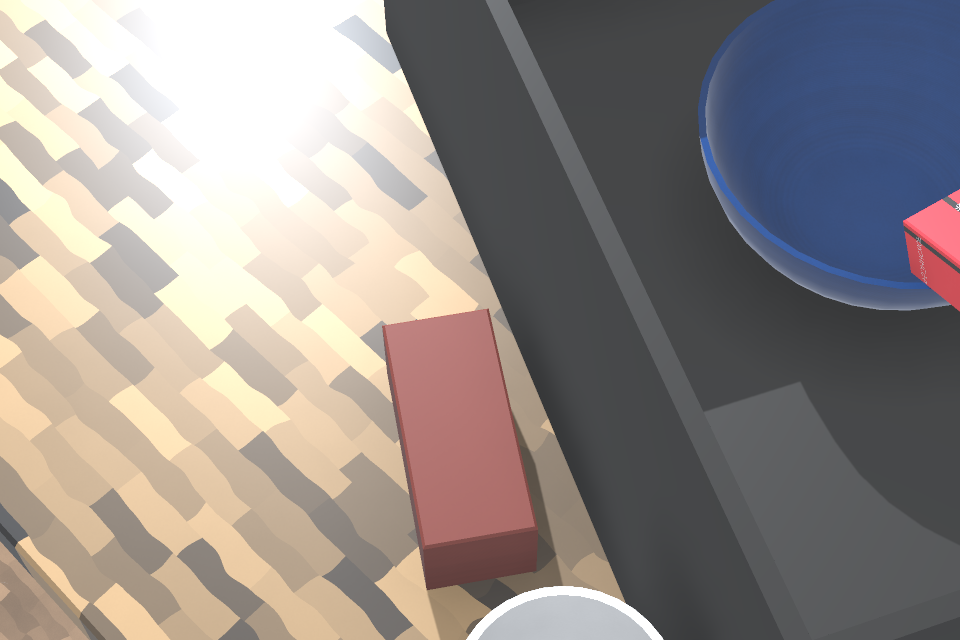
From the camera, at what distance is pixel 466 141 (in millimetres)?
692

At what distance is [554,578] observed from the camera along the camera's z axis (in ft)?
2.156

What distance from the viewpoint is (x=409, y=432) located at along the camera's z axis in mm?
647

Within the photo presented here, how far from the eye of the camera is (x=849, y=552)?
65.8 cm

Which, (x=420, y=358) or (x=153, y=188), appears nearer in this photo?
(x=420, y=358)

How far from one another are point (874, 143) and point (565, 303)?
223mm

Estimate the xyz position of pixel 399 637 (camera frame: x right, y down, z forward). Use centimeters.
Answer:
(-3.0, 12.0, 64.5)

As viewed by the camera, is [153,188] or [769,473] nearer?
[769,473]

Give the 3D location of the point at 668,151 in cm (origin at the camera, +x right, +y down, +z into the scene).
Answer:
(8.4, -7.5, 76.2)

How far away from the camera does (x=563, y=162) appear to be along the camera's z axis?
55.0 cm

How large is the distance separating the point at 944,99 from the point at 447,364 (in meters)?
0.259

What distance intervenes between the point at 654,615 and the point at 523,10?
1.057ft

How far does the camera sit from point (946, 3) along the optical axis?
0.730 metres

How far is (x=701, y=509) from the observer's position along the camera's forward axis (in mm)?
507

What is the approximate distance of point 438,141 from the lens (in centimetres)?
75.4

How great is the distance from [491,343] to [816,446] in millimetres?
137

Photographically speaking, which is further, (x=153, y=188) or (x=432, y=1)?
(x=153, y=188)
